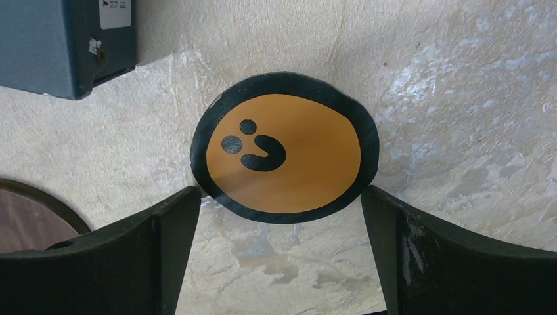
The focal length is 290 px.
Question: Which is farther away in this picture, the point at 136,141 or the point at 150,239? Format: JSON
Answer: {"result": "point at 136,141"}

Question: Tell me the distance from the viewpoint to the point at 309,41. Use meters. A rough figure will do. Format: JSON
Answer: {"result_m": 0.12}

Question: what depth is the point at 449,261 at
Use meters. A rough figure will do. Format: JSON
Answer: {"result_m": 0.07}

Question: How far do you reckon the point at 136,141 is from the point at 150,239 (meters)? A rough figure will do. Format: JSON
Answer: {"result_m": 0.06}

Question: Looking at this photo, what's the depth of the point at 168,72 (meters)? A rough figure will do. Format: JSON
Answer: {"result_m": 0.12}

